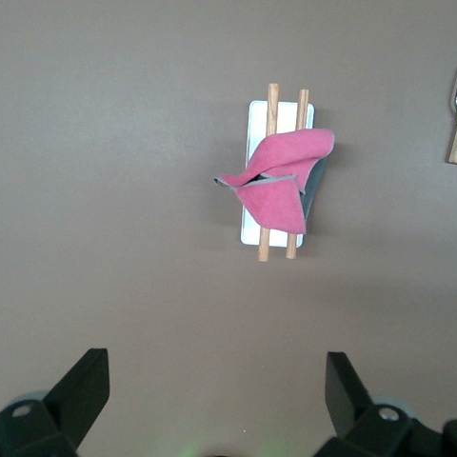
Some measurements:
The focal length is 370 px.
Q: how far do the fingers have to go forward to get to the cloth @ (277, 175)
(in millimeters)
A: 350 millimeters.
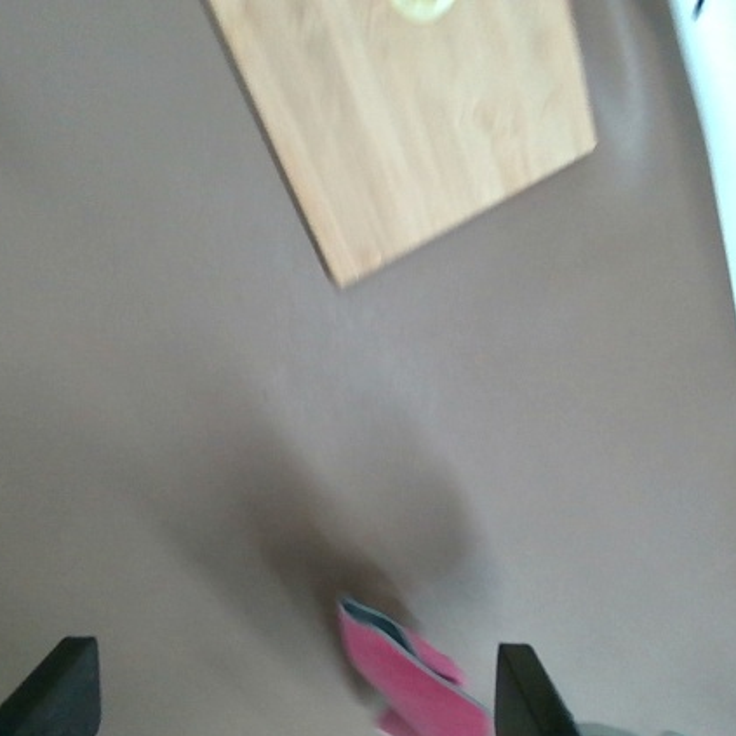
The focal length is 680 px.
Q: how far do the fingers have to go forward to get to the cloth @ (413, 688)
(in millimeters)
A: 384 millimeters.
